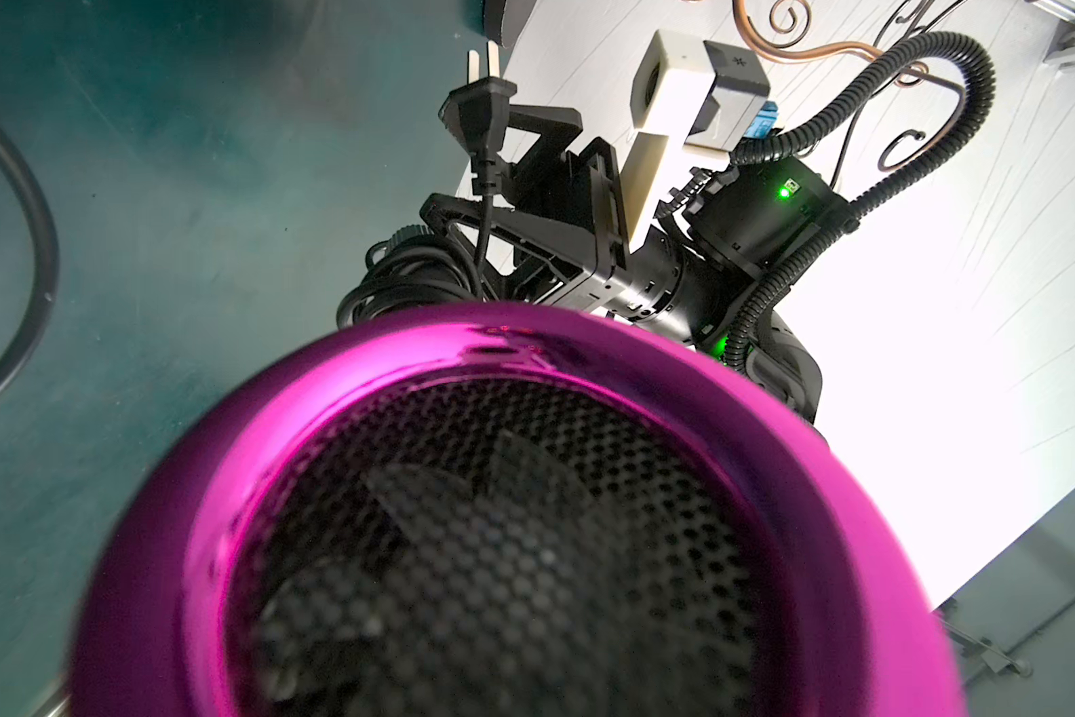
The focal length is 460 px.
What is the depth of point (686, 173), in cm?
21.2
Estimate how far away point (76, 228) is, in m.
0.139
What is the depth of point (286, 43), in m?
0.186
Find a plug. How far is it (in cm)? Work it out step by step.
Position in the image: (475, 110)
Edges: (439, 114), (508, 121)
Span in the image = √((508 - 439)² + (121 - 114)²) = 69 px
Real span ≈ 3.1 cm
Distance from the camera = focal length · real span / span in the image = 460 · 3.1 / 69 = 20.7 cm
